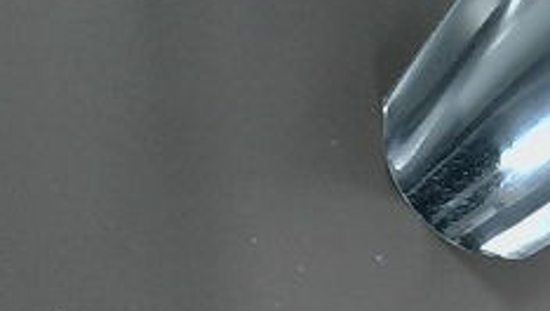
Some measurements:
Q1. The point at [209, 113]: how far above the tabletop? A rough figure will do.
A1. 0 cm

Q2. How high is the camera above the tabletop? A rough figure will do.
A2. 37 cm

